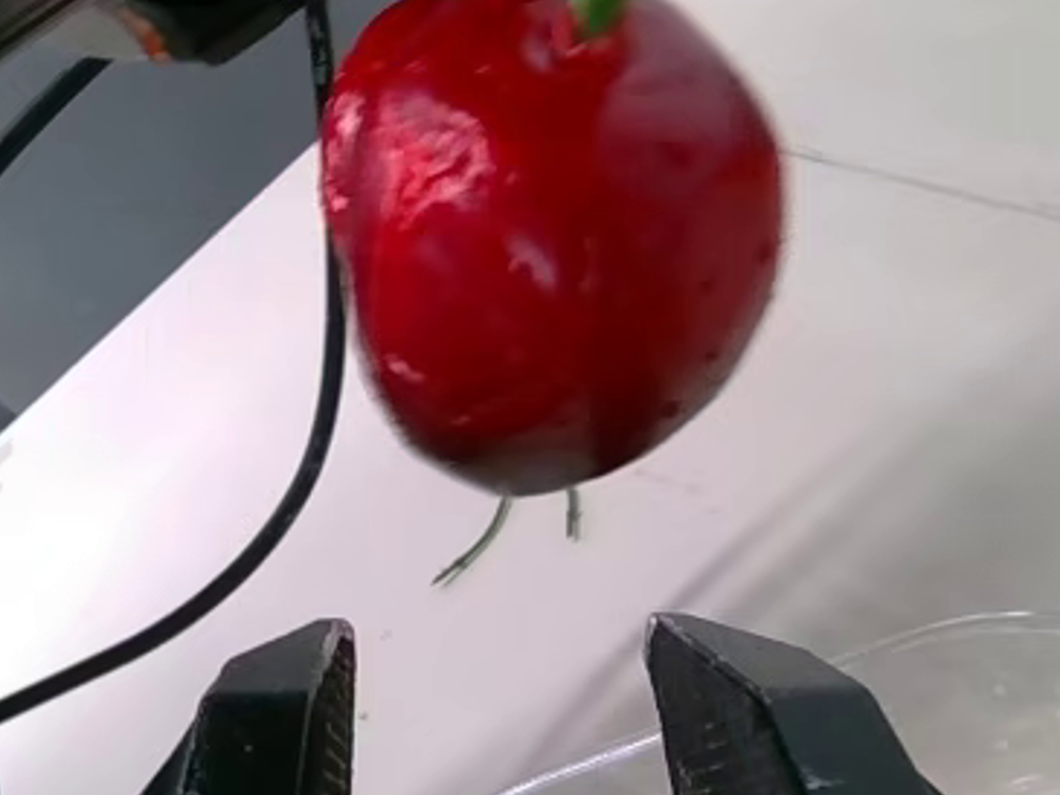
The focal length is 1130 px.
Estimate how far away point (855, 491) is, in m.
0.286
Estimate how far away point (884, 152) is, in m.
0.362
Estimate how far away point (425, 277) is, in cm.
6.7
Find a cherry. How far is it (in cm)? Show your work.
Pixel: (556, 230)
Edges: (356, 309), (751, 92)
Size in the image = sqrt((751 - 356)**2 + (309 - 92)**2) = 451 px
Physical size ~ 2.7 cm
Distance from the camera = focal length * physical size / size in the image = 1130 * 2.7 / 451 = 6.8 cm
